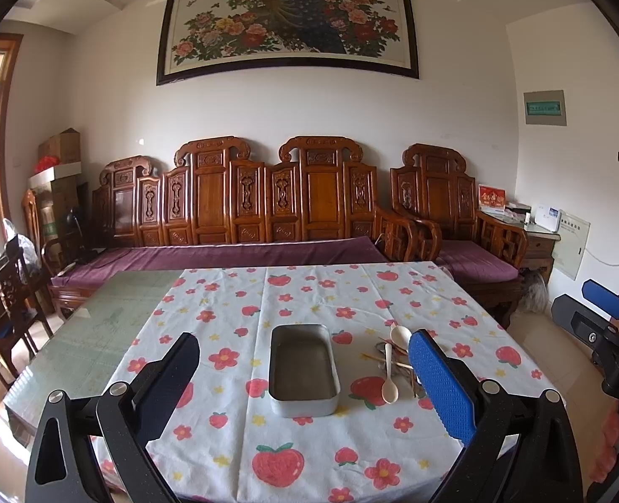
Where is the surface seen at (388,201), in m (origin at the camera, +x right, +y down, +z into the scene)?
(0.525, -0.333, 1.654)

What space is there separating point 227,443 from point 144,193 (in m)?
1.700

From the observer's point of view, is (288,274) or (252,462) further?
(288,274)

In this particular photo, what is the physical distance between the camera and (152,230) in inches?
59.66

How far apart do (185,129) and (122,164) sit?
553 millimetres

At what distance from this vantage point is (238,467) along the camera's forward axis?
0.909 feet

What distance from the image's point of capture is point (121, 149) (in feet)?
4.678

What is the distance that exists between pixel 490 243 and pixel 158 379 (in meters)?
1.860

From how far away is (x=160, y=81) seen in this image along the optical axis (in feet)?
4.188

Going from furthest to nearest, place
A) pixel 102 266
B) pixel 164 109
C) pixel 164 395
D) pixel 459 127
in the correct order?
pixel 459 127 > pixel 164 109 > pixel 102 266 > pixel 164 395

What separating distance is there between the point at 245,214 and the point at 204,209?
270mm

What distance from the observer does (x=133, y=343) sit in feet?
1.696

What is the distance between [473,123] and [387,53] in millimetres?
814

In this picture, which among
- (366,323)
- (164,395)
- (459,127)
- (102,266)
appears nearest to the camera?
(164,395)

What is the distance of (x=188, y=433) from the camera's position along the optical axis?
32.3 centimetres

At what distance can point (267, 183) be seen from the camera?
5.020 ft

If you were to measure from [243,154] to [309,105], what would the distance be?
522 millimetres

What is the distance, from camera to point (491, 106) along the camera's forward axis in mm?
1433

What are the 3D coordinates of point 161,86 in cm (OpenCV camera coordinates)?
(-101.4, -115.6, 130.2)

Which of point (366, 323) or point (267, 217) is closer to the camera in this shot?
point (366, 323)

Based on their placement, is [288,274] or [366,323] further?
[288,274]

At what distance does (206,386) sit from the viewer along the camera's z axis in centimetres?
43.2

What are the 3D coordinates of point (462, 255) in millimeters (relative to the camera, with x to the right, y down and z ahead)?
(877, 17, 1293)
